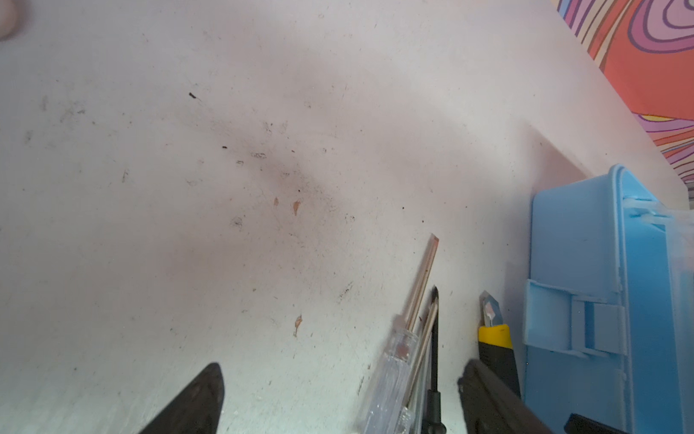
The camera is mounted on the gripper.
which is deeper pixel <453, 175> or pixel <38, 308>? My answer is pixel <453, 175>.
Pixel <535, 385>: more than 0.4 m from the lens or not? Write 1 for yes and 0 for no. 0
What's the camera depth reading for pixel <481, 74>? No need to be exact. The camera is 0.29 m from pixel <481, 74>.
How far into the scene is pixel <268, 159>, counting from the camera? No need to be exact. Close to 0.17 m.
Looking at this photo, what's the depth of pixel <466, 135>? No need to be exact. 0.27 m from the camera.
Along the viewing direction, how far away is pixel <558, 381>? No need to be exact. I'd say 0.24 m.
